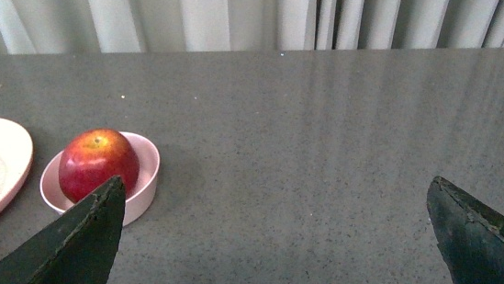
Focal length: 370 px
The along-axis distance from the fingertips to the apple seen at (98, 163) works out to 0.201 m.
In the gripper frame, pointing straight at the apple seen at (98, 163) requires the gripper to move down.
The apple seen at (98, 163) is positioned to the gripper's left.
